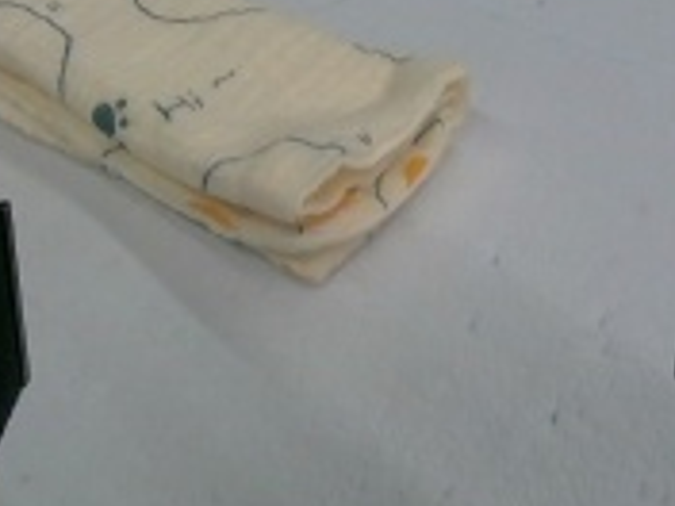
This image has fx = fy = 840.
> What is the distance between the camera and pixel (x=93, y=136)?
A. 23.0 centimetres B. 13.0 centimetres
A
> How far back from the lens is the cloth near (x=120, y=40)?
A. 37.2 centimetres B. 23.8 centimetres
B
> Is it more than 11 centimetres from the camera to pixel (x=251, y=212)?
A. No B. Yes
B
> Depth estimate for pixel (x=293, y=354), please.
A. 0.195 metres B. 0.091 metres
A
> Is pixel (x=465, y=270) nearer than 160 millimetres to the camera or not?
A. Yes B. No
B
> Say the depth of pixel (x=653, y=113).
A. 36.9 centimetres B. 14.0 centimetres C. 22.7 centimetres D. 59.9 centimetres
C
